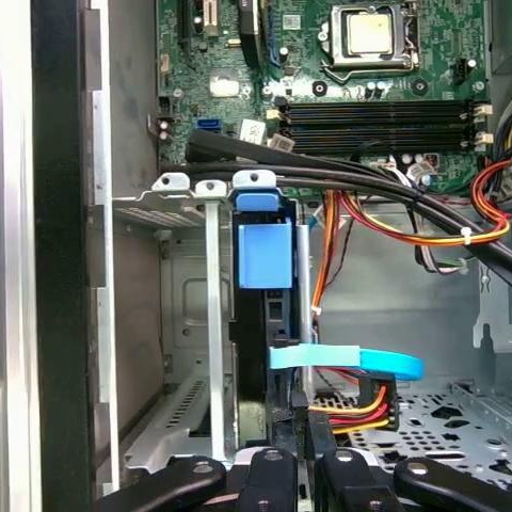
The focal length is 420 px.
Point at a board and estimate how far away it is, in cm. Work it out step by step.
Position in the image: (451, 24)
Opposite edges: (158, 81), (485, 77)
Apparent span = sqrt((485 - 158)^2 + (81 - 77)^2) = 327 px
Actual span ≈ 24.6 cm
Depth = focal length * actual span / apparent span = 420 * 24.6 / 327 = 31.6 cm
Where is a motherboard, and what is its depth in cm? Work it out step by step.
Position in the image: (378, 82)
Opposite edges: (159, 96), (488, 96)
Apparent span = 488 - 159 = 329 px
Actual span ≈ 24.5 cm
Depth = focal length * actual span / apparent span = 420 * 24.5 / 329 = 31.3 cm
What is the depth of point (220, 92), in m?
0.314
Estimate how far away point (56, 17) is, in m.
0.156
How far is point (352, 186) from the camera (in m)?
0.250
